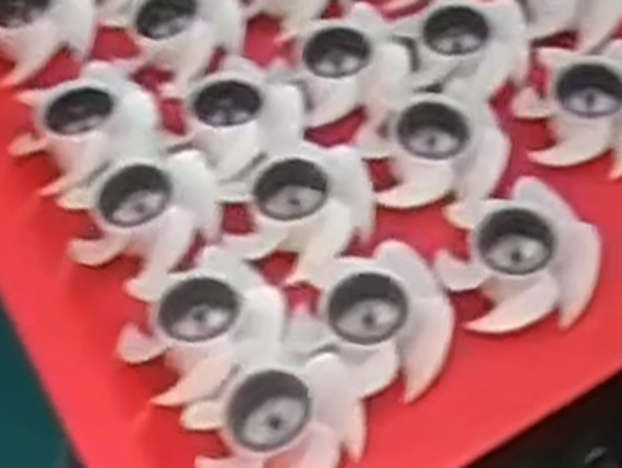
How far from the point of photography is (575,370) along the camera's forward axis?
346 millimetres

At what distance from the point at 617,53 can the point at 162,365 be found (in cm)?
16.3

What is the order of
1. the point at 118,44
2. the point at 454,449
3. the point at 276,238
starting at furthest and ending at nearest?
the point at 118,44 → the point at 276,238 → the point at 454,449

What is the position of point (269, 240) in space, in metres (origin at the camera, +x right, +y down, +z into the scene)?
(-0.012, 0.002, 0.382)

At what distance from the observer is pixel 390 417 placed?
1.179 feet

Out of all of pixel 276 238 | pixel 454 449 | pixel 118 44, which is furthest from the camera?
pixel 118 44

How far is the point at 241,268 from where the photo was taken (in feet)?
1.245

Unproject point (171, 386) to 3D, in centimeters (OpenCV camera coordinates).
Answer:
(-3.7, 4.0, 36.6)

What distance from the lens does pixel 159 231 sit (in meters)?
0.391

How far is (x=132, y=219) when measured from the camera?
39.7 cm

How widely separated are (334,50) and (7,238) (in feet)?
0.378

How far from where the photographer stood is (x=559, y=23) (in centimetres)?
41.8

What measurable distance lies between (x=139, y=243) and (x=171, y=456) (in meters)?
0.072

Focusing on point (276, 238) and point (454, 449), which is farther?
point (276, 238)

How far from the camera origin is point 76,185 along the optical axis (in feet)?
1.337

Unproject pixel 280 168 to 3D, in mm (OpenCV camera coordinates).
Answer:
(-9, -19, 393)

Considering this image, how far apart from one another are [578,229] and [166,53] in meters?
0.146

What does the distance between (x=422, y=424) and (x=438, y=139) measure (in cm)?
8.9

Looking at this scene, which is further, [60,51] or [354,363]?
[60,51]

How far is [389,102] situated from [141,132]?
7.6cm

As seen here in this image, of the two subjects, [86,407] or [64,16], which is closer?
[86,407]

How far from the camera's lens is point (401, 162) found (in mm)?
390

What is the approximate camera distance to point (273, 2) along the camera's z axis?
430 mm
